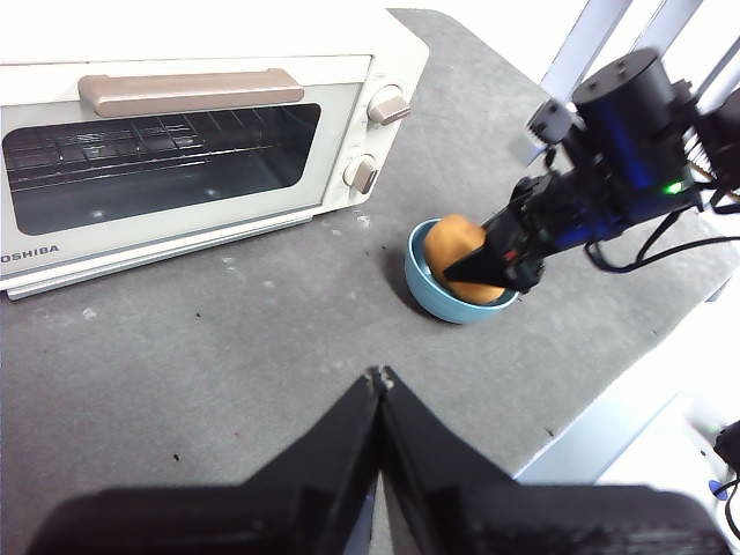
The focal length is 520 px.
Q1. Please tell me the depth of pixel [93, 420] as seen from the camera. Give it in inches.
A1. 14.2 in

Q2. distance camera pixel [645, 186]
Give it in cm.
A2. 37.6 cm

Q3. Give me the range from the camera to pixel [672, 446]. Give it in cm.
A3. 55.5 cm

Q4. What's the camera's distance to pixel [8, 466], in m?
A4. 0.325 m

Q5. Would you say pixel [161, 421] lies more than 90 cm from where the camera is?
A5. No

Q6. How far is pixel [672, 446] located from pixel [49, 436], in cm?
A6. 56.9 cm

